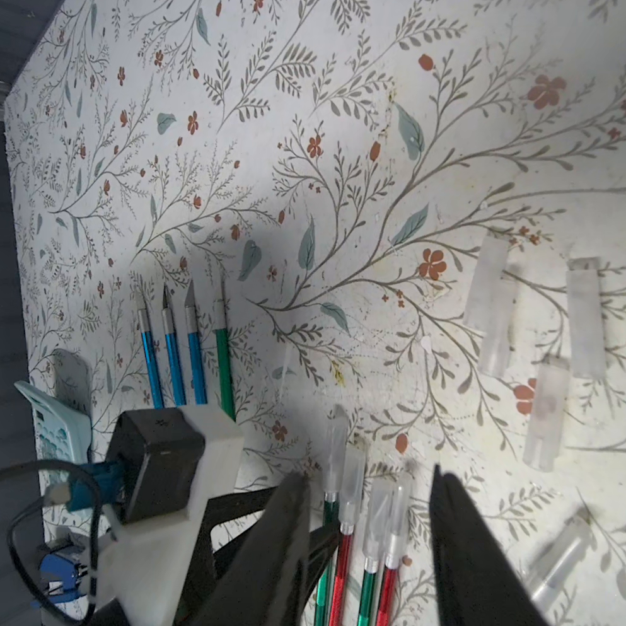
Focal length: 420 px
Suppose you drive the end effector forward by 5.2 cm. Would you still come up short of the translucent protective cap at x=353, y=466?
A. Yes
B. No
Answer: A
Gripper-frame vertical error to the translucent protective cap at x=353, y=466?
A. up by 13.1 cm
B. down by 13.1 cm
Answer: B
